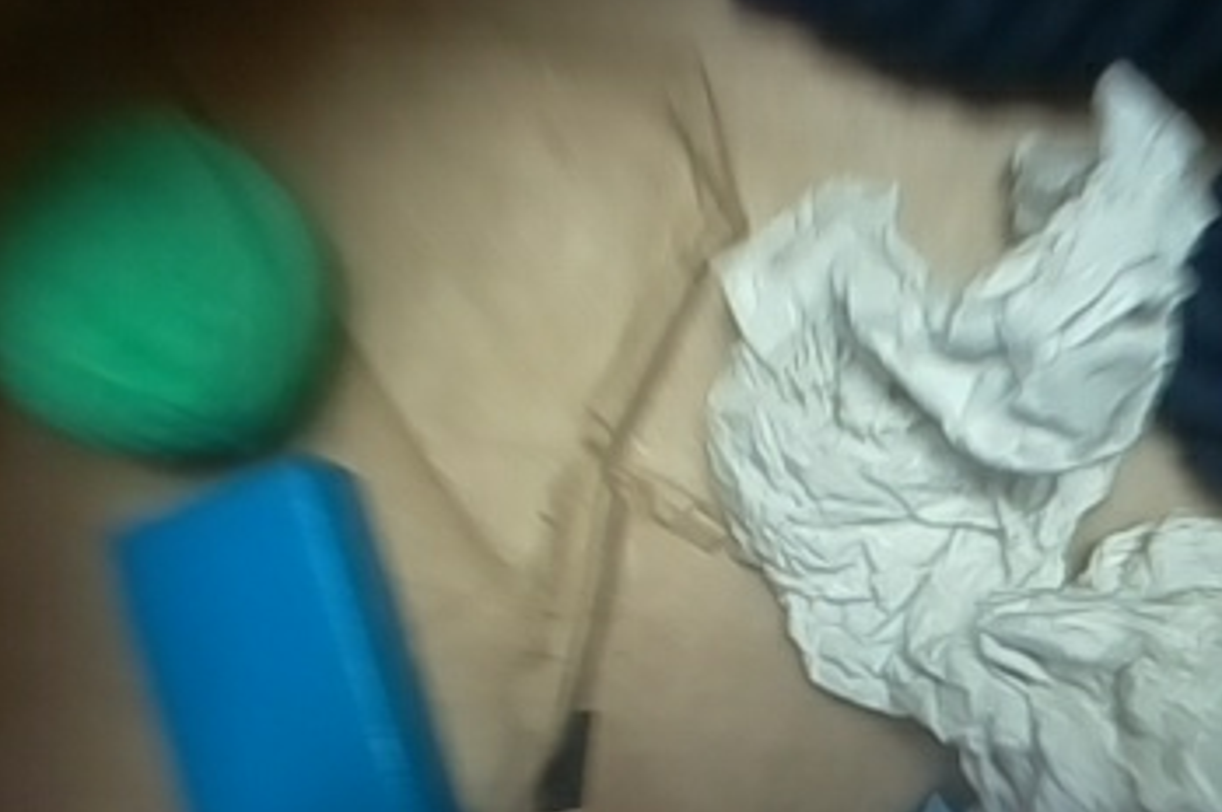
Find the saturated-blue rectangular bar and give the pixel. Answer "none" if you can't see it.
(292, 701)
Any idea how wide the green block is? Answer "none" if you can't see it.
none
